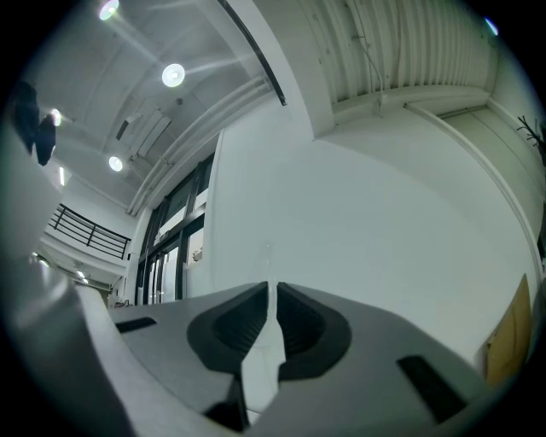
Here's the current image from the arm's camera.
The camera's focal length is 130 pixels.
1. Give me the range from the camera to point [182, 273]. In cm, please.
From the viewpoint of this photo, point [182, 273] is 148.0 centimeters away.
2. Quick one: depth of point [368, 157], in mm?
Point [368, 157] appears at a camera distance of 670 millimeters.
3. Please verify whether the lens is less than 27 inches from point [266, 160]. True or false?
False
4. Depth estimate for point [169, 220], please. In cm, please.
Point [169, 220] has a depth from the camera of 265.0 centimeters.
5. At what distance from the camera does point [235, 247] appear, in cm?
The camera is separated from point [235, 247] by 82.1 centimeters.
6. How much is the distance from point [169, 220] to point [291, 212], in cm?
The 3D distance between point [169, 220] and point [291, 212] comes to 324.5 centimeters.
